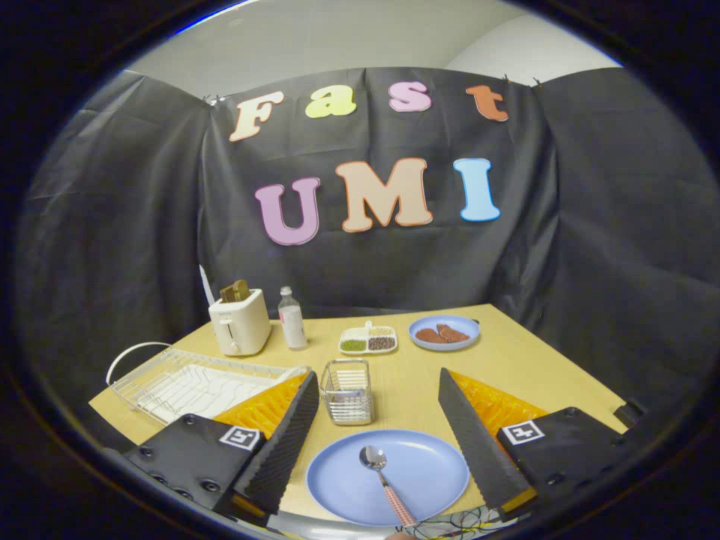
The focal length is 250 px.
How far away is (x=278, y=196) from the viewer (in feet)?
3.191

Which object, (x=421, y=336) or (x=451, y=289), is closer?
(x=421, y=336)

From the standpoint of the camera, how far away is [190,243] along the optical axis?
973mm

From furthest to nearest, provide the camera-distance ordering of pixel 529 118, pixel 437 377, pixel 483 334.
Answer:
pixel 529 118
pixel 483 334
pixel 437 377

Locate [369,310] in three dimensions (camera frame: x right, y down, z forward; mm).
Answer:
(37, 192, 996)

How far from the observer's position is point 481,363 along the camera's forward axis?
467 mm

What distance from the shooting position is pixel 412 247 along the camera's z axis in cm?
94.0

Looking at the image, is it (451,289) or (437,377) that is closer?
(437,377)

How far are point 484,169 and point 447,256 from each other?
1.581 feet

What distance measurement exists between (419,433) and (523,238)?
3.192 ft

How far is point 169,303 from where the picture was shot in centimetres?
81.1

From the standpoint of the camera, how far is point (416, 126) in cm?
90.3

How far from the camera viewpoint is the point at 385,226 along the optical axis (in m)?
0.945

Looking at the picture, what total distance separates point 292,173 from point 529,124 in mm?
1211

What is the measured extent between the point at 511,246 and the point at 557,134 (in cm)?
81.2

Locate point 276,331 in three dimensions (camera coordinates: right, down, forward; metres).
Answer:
(-0.286, 0.236, 0.775)

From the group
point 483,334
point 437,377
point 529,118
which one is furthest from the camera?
point 529,118

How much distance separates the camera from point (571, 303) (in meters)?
0.764

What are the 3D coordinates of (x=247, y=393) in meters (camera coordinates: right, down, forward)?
(-0.239, 0.284, 0.405)

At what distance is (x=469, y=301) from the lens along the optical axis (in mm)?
902

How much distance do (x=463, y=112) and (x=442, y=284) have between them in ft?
3.177

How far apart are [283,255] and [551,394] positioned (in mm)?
1037
